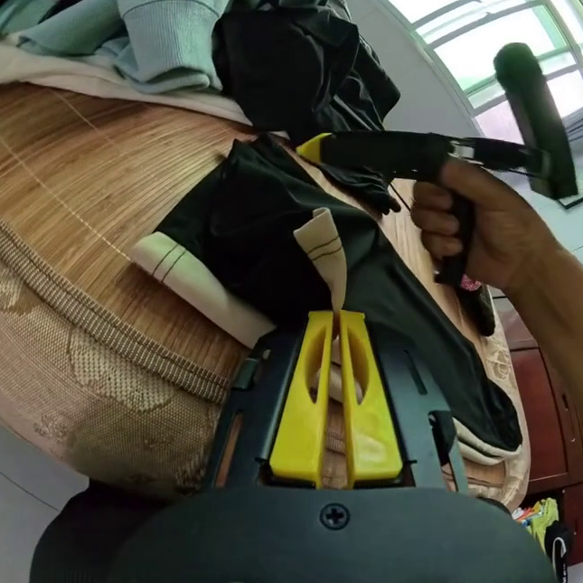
Prompt: Which is closest to the camera between pixel column 212, row 333 and pixel column 109, row 283?
(A) pixel column 212, row 333 (B) pixel column 109, row 283
Response: B

Prompt: how far is it pixel column 264, row 416 to pixel column 173, row 450
(A) 18.2 cm (B) 10.0 cm
Response: B

Prompt: Any idea how far pixel column 140, row 374 is from pixel column 212, row 333?
(A) 2.7 cm (B) 5.4 cm
Response: B

Prompt: distance camera pixel column 315, row 518
(A) 5.9 cm (B) 2.8 cm (C) 4.0 cm
Response: C

Prompt: From the camera's viewpoint, is pixel column 140, row 374 closer in than pixel column 259, row 432?
(A) Yes (B) No
Response: B

Prompt: From this vantage point, how far off is pixel column 264, row 416?
(A) 7.2 cm (B) 15.0 cm
Response: A

